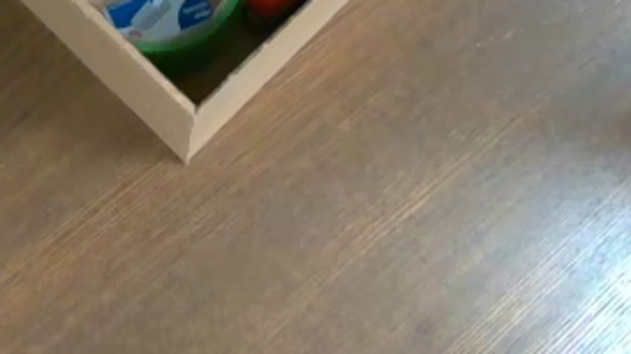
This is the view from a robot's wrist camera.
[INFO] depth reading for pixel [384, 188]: 16 in
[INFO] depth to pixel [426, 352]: 16 in
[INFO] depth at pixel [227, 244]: 15 in
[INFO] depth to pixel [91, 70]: 15 in
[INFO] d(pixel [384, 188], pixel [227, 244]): 3 in
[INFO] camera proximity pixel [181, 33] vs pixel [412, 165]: pixel [181, 33]
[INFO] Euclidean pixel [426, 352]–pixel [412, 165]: 4 in
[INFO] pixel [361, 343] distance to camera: 15 in
